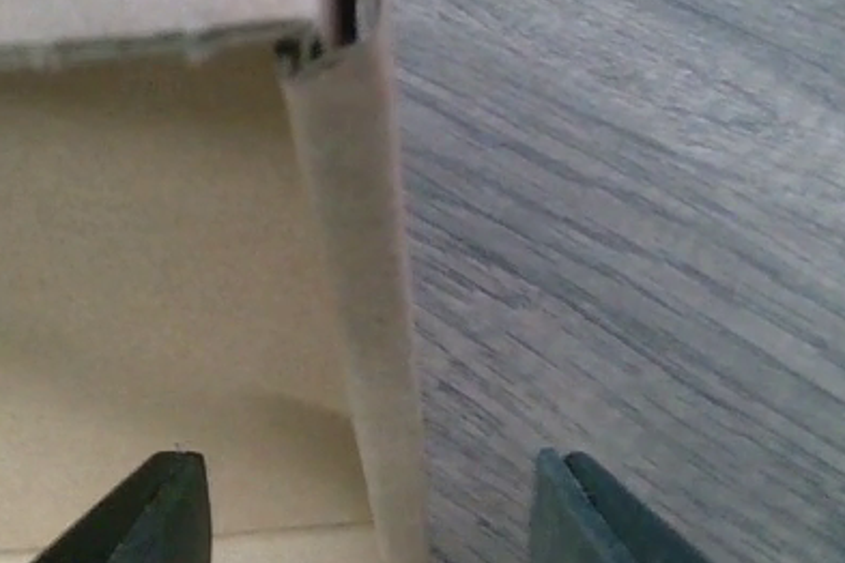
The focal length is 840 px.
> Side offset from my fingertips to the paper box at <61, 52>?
left by 16 millimeters
